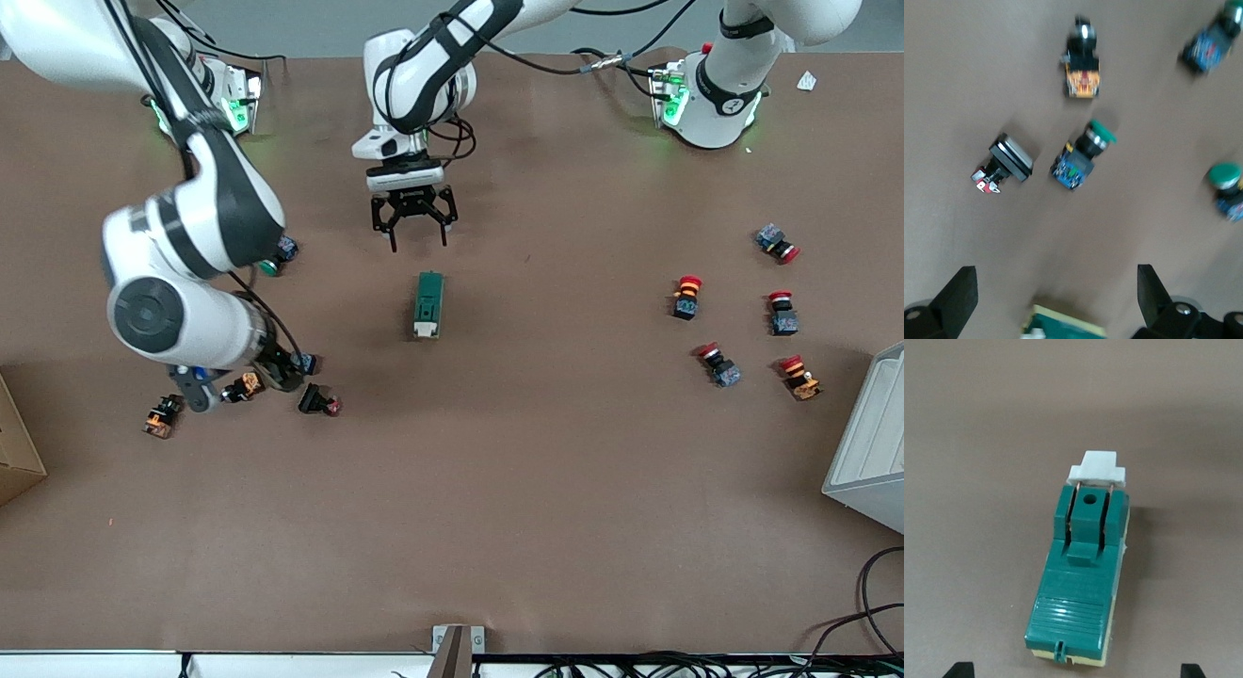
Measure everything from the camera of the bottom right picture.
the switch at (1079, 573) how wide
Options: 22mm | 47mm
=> 47mm
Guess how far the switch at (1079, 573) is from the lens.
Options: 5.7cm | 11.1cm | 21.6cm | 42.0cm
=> 21.6cm
